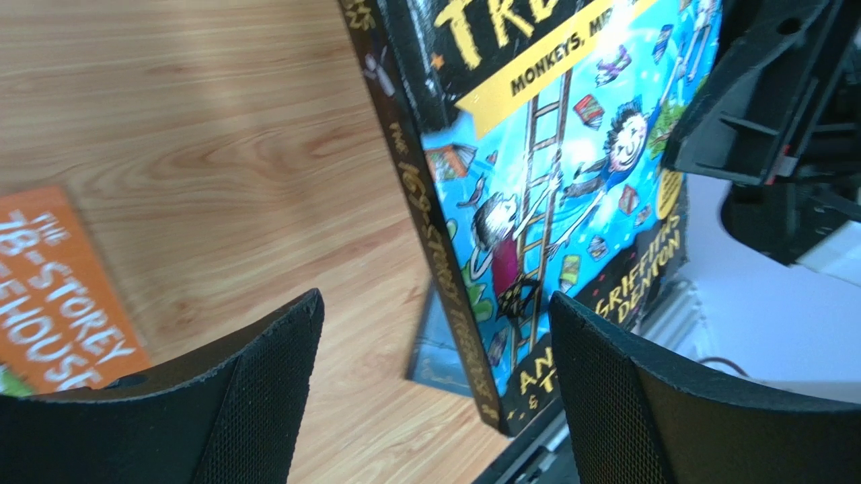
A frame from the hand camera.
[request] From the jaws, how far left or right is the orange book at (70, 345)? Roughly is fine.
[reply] It comes to 21 cm left.
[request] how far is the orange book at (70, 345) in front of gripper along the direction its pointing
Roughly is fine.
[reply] About 3 cm.
